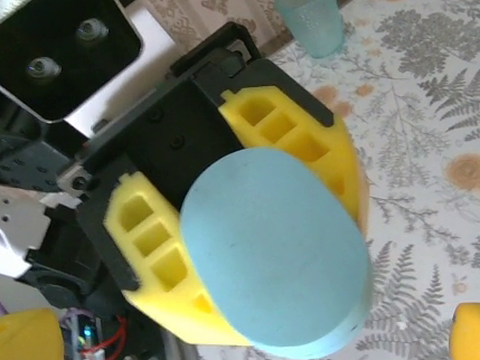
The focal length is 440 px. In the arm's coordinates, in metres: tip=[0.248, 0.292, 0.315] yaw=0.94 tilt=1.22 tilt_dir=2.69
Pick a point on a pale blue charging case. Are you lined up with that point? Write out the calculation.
Pale blue charging case: pixel (278, 252)
Going straight down, the gripper lands at: (266, 336)
Gap right in the picture ≈ 0.005 m
Gap up in the picture ≈ 0.019 m
Picture right, in the arm's axes = (cos(yaw), sin(yaw)) = (cos(0.94), sin(0.94)) = (0.590, 0.808)
Picture up, in the arm's axes = (-sin(yaw), cos(yaw)) = (-0.808, 0.590)
Move = gap right × picture right + gap up × picture up = 0.005 × (0.590, 0.808) + 0.019 × (-0.808, 0.590) = (-0.012, 0.015) m
Target = tip + move = (0.248, 0.292) + (-0.012, 0.015) = (0.236, 0.307) m
Distance to move = √((-0.012)² + 0.015²) = 0.019 m
Lined up (within 0.02 m)? 0.019 < 0.02, so yes
